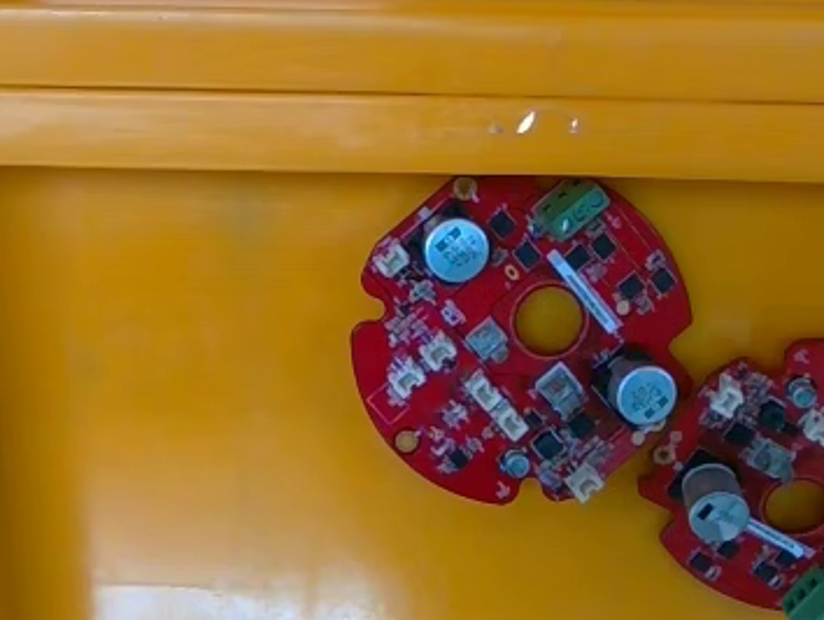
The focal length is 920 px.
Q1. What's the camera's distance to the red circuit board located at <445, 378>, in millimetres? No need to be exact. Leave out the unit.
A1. 247

